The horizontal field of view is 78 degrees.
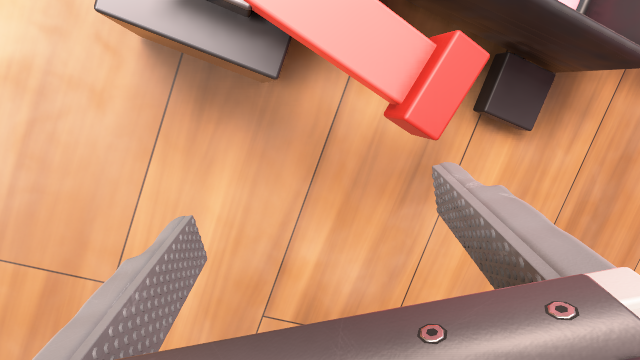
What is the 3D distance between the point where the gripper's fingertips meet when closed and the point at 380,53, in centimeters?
8.2

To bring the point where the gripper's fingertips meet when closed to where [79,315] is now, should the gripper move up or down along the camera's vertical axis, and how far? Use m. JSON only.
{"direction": "down", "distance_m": 0.024}

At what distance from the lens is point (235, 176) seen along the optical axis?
0.307 meters

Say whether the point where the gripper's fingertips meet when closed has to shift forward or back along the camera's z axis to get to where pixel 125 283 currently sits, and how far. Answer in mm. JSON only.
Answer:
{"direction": "back", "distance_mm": 56}

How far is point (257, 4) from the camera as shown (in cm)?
17.3

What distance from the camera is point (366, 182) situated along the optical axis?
0.331m

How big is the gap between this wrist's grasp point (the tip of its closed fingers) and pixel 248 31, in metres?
0.096

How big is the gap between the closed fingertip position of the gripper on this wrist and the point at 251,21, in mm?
100

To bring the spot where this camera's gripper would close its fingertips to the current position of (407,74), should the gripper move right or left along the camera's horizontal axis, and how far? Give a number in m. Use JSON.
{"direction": "right", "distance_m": 0.045}

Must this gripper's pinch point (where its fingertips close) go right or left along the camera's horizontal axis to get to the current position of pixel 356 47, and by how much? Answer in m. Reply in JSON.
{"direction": "right", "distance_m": 0.019}

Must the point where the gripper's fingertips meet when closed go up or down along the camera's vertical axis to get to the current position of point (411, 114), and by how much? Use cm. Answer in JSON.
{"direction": "up", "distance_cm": 4.6}

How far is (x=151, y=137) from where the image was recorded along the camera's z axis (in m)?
0.288

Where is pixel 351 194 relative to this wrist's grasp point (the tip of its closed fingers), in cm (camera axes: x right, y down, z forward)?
(2.8, -0.4, 14.5)

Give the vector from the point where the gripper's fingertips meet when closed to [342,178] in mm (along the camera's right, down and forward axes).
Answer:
(20, -17, 140)

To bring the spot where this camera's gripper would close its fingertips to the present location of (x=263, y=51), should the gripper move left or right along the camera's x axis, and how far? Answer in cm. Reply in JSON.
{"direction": "left", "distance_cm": 2.6}

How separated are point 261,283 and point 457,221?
21.7cm

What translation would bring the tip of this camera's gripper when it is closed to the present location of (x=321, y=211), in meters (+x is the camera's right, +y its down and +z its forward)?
(0.003, 0.010, 0.143)

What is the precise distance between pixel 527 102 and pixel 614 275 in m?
0.279

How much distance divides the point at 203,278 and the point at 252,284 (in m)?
0.040

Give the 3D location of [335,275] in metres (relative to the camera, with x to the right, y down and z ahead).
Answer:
(0.013, 0.082, 0.343)
